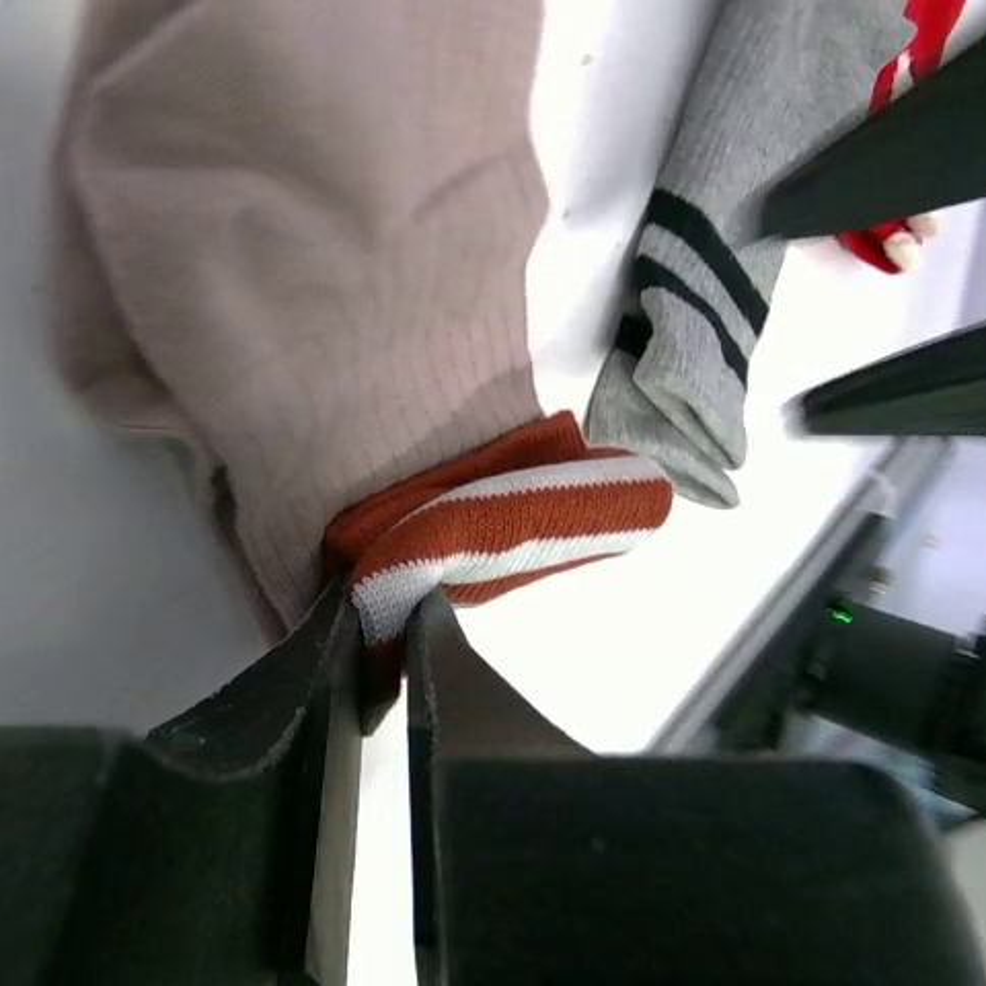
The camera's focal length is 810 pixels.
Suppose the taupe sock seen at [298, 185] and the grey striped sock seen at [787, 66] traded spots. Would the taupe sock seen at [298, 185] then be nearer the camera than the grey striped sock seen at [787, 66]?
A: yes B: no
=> B: no
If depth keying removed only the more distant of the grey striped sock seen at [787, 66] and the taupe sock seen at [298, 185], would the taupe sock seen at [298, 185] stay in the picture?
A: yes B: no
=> A: yes
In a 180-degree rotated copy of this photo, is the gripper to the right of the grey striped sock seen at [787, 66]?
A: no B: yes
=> B: yes
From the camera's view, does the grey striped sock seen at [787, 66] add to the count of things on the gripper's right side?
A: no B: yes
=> B: yes
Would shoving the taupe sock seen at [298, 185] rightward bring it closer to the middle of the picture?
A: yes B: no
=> A: yes
